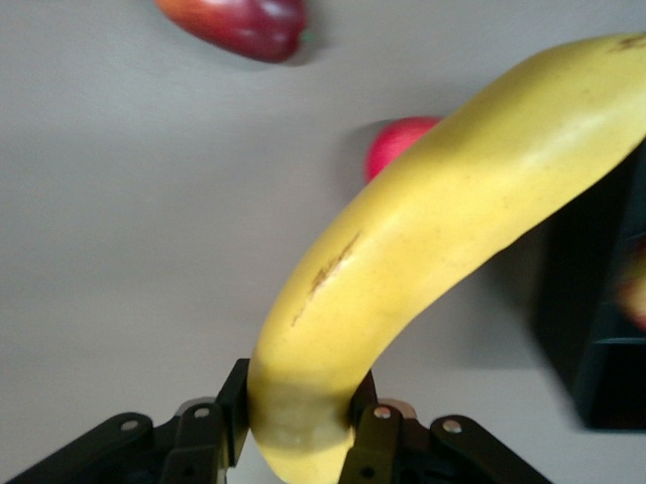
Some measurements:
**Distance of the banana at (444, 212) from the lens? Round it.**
10 cm.

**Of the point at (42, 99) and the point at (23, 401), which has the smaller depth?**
The point at (42, 99).

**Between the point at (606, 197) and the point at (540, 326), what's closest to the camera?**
The point at (606, 197).

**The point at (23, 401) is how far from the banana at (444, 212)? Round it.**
54 cm.

